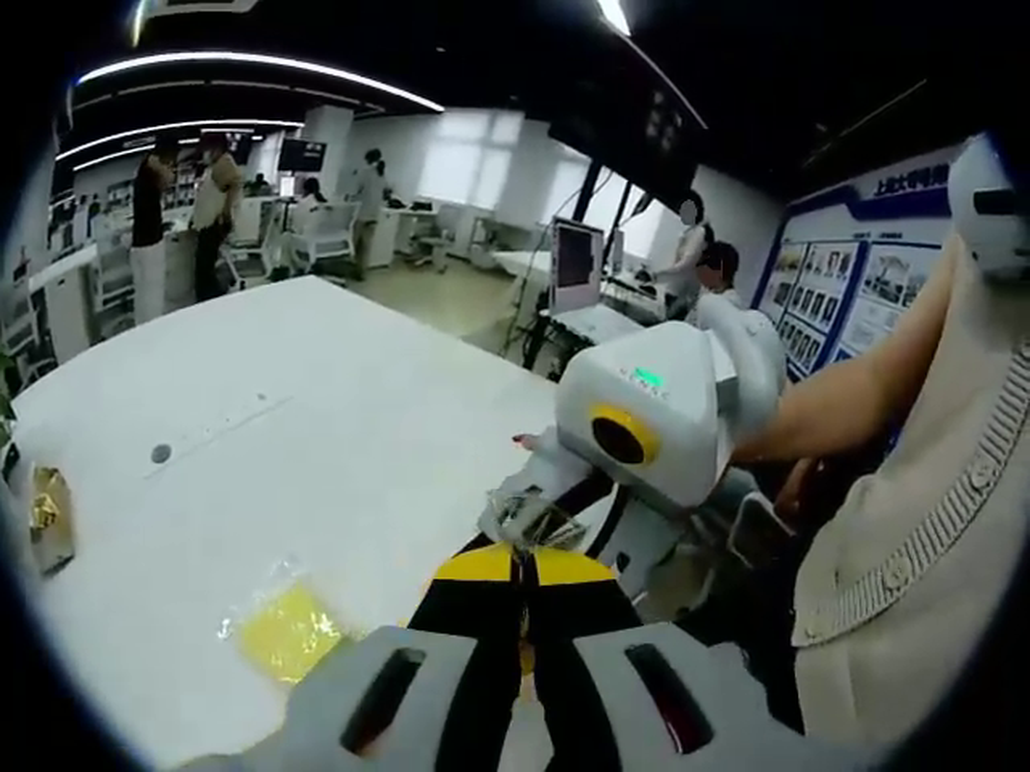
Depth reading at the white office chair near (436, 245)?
~422.1 cm.
